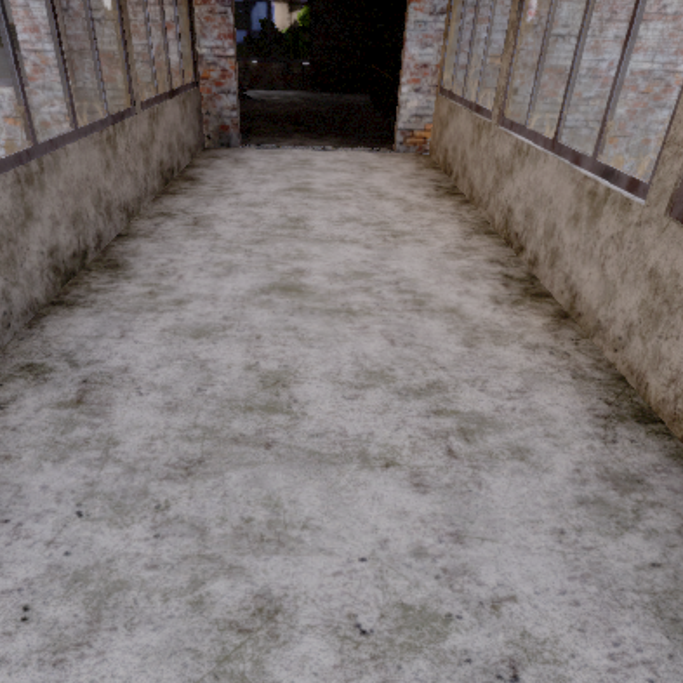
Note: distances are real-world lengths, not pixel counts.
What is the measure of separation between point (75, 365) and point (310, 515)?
1670 millimetres

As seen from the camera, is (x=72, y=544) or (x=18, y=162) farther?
(x=18, y=162)

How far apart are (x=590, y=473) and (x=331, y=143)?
8310mm

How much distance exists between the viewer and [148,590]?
5.49ft

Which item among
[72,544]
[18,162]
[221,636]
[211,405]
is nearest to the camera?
[221,636]

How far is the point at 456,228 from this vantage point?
556 cm

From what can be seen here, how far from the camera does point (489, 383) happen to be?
9.73ft

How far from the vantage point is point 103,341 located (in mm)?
3187

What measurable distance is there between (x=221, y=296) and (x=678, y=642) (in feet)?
10.3

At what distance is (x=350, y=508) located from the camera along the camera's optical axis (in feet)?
6.77

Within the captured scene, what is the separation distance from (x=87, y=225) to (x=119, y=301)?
3.25 ft

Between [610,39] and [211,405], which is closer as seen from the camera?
[211,405]

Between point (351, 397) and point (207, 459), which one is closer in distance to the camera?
point (207, 459)

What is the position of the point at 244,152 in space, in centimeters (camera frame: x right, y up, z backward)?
(-147, 273, -874)

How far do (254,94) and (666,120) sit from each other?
11.1 metres

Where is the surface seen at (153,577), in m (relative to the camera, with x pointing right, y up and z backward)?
(-0.62, -0.78, -1.72)

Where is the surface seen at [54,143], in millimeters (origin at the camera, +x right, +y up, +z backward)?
(-1904, 1275, -3848)

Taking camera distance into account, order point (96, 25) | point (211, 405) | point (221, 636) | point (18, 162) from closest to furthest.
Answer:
point (221, 636) → point (211, 405) → point (18, 162) → point (96, 25)

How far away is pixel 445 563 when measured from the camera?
6.04 feet

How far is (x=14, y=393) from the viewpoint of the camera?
8.72 feet

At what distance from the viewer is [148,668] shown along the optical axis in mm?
1436

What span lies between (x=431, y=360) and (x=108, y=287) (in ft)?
7.54

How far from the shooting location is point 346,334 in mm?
3410
